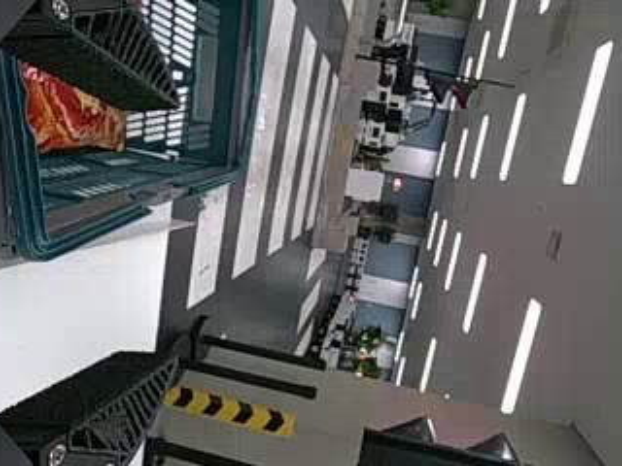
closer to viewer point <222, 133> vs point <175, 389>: point <222, 133>
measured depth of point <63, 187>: 0.3 m
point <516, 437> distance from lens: 2.6 m
